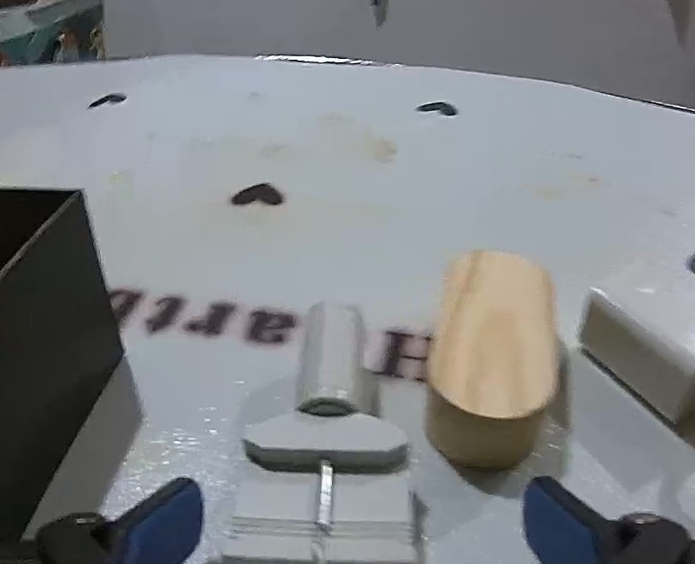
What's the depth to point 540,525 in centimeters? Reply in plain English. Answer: Looking through the camera, point 540,525 is about 11.4 centimeters away.
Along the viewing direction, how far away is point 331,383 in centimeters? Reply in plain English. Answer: Point 331,383 sits 18.2 centimeters from the camera.
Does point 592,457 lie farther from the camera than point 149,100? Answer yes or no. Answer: No.
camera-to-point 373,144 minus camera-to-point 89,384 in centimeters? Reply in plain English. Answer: In this image, point 373,144 is behind point 89,384 by roughly 17.9 centimeters.
